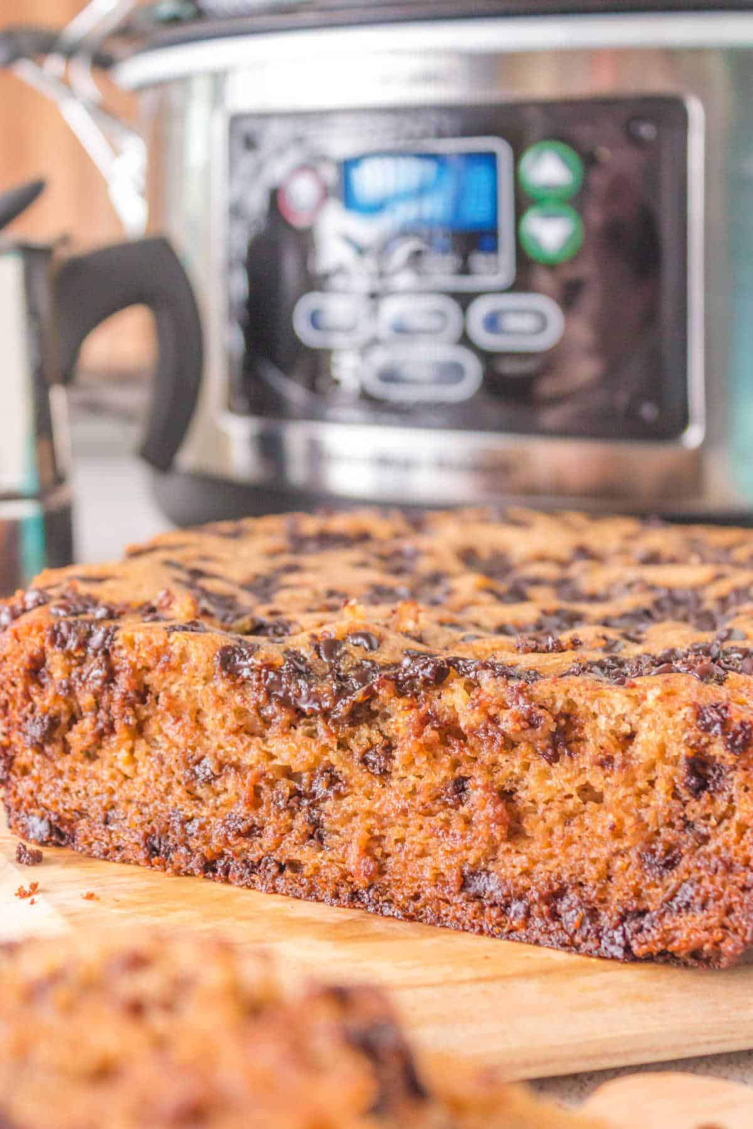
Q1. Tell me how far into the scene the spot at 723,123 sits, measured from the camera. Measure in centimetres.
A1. Approx. 59.5 cm

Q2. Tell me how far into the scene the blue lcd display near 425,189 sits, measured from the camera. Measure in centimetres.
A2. Approx. 61.1 cm

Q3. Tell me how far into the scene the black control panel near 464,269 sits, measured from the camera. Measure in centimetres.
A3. Approx. 61.3 cm

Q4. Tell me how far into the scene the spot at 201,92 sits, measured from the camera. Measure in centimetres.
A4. Approx. 65.4 cm

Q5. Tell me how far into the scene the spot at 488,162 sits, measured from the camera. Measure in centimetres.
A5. Approx. 60.6 cm

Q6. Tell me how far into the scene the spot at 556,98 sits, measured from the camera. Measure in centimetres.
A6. Approx. 60.0 cm

